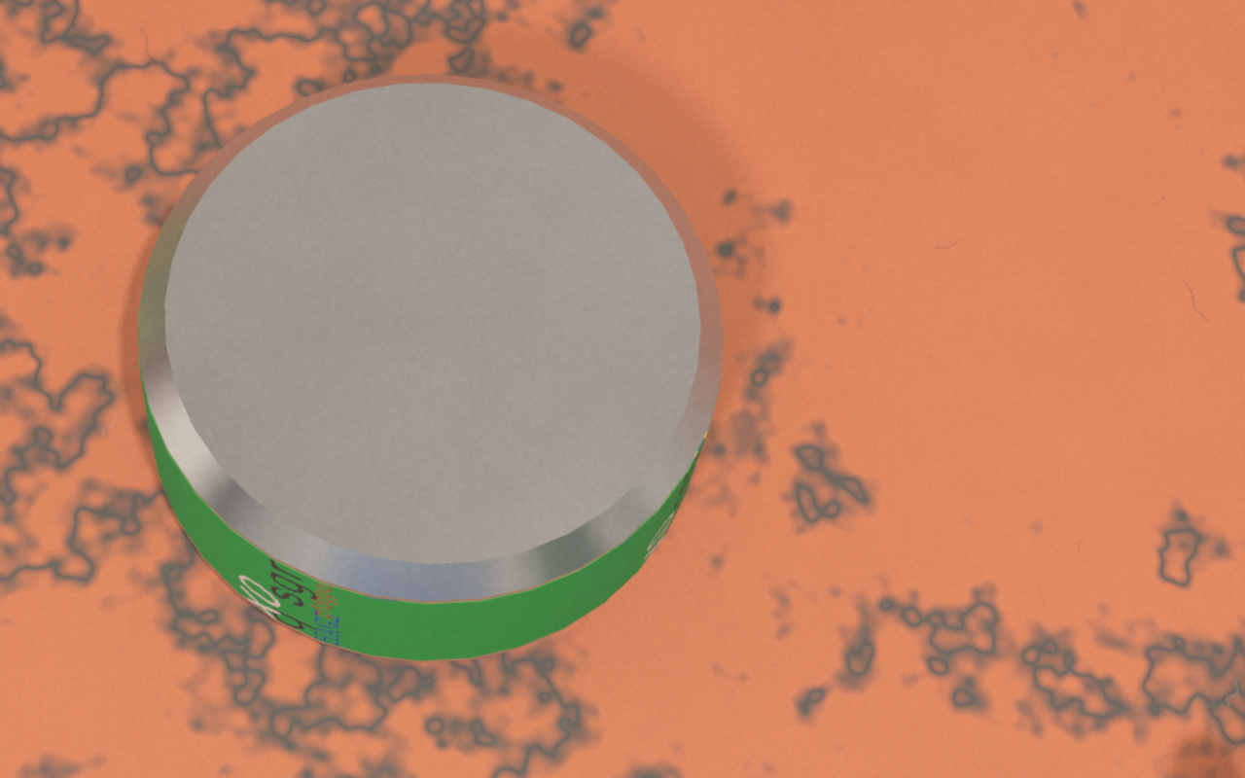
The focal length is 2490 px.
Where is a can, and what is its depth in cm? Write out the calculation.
Position in the image: (427, 365)
Edge pixels: (430, 74), (430, 661)
Span in pixels = 661 - 74 = 587 px
True span ≈ 8.8 cm
Depth = focal length × true span / span in pixels = 2490 × 8.8 / 587 = 37.3 cm
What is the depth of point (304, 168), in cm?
36.5
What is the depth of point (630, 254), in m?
0.366
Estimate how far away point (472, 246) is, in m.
0.363
